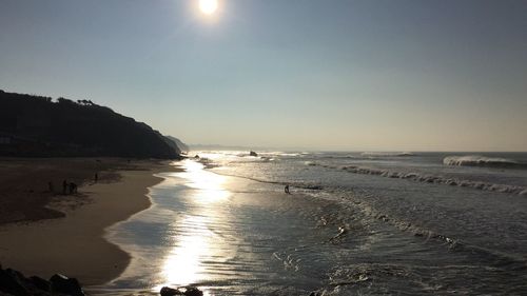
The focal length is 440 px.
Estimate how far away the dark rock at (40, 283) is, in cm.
692.6
